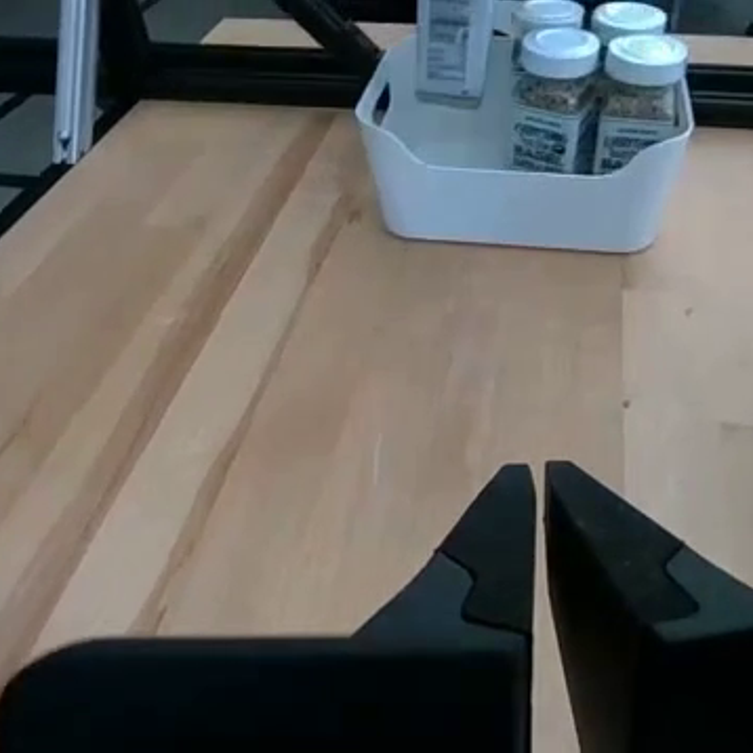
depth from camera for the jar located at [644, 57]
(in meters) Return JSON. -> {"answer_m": 0.377}
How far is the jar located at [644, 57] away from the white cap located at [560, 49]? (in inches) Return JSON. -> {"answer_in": 1.9}
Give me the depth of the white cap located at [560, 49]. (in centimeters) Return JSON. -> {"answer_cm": 38.6}
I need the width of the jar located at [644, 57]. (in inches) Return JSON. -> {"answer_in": 1.7}
